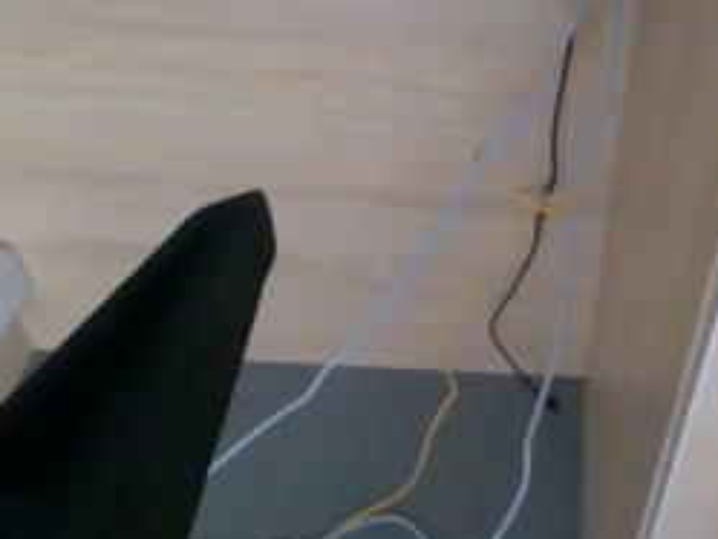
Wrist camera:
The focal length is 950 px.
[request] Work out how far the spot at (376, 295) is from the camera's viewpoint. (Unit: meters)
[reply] Roughly 1.339 meters.
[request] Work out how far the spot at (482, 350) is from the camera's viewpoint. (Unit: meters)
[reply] Roughly 1.380 meters.
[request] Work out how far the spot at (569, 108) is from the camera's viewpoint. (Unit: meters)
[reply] Roughly 1.041 meters.
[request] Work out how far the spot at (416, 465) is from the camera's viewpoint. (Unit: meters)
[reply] Roughly 1.337 meters.
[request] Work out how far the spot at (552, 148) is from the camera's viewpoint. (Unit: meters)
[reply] Roughly 1.086 meters.
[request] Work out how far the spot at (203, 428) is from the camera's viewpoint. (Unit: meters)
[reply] Roughly 0.113 meters.
